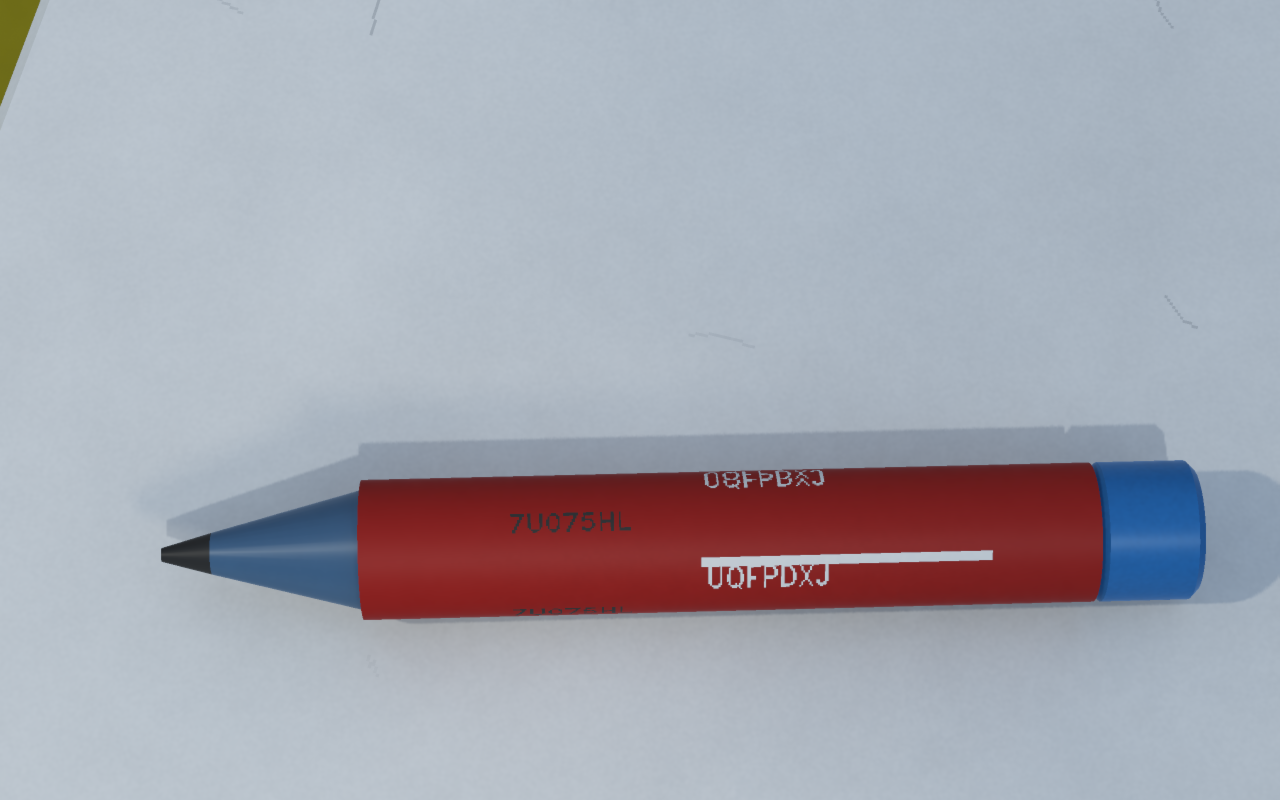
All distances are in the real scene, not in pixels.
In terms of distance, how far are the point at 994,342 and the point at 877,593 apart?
1.83 inches

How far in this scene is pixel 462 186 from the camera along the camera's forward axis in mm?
400

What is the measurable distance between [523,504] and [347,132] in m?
0.071

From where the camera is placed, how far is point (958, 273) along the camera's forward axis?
39.6cm

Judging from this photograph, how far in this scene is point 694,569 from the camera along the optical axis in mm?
362

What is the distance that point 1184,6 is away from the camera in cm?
41.3

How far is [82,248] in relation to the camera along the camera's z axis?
0.396 m

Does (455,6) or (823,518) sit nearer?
(823,518)

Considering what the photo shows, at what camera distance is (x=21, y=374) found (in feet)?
1.275

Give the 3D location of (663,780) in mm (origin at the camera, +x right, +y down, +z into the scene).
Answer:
(3, 50, 368)

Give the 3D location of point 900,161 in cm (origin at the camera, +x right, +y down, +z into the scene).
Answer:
(3.7, -3.4, 40.3)

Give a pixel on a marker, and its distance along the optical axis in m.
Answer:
(730,540), 0.362 m

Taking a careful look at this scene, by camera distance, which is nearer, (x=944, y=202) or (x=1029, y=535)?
(x=1029, y=535)

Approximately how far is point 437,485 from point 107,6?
0.096m

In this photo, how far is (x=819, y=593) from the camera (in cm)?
36.5

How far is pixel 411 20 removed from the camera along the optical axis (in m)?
0.410

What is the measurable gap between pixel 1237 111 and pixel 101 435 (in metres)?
0.168
